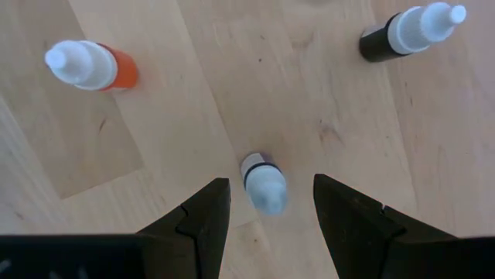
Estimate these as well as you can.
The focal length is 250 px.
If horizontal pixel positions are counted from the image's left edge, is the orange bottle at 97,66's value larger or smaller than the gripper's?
smaller
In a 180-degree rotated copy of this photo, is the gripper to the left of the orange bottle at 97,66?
yes
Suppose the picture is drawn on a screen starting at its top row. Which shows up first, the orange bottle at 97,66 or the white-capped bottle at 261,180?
the orange bottle
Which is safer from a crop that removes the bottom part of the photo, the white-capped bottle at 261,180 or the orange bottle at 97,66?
the orange bottle
